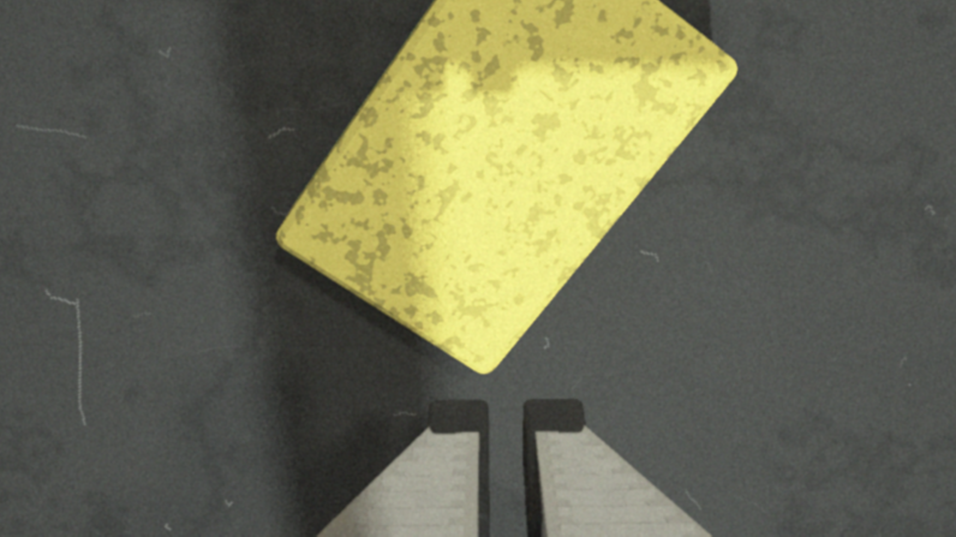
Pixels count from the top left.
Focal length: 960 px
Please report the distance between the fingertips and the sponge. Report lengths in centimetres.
9.1 centimeters

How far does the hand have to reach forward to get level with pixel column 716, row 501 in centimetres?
11.1 centimeters

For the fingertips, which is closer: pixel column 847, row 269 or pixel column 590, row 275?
Pixel column 590, row 275

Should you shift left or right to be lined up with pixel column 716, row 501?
Right

